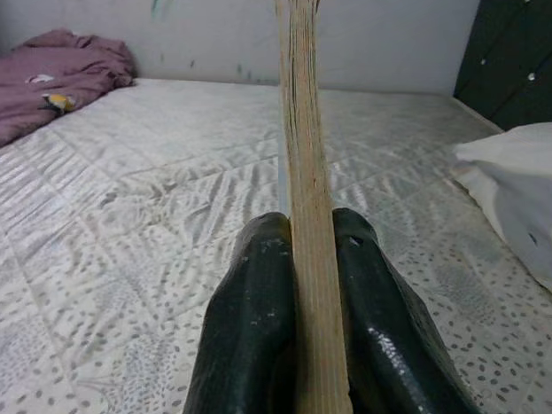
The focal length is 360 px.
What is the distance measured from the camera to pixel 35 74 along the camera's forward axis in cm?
118.7

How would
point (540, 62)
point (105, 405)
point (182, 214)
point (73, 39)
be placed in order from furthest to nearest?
point (73, 39)
point (540, 62)
point (182, 214)
point (105, 405)

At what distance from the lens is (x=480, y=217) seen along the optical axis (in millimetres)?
646

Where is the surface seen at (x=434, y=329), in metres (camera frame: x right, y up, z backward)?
(0.028, -0.021, -0.063)

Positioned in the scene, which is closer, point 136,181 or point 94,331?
point 94,331

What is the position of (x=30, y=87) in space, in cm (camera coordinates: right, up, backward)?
(-74.4, 36.3, -110.1)

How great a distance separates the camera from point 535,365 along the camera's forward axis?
0.386m

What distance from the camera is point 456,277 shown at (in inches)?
19.72

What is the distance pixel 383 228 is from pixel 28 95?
102.8cm

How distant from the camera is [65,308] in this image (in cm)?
42.3

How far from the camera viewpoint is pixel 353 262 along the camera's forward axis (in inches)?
2.64

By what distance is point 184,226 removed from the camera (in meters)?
0.572

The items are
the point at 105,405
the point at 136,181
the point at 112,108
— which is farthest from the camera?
the point at 112,108

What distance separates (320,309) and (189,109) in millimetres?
1105

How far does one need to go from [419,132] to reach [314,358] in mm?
1051

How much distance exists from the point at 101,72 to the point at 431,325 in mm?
1400

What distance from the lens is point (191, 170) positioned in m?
0.745

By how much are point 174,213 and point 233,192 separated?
118 millimetres

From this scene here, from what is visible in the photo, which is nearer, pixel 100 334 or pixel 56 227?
pixel 100 334

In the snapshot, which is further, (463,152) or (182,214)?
(463,152)

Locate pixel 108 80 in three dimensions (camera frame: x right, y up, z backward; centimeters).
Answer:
(-56.4, 42.7, -121.8)

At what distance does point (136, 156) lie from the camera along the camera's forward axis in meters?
0.791

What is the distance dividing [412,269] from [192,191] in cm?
40.2
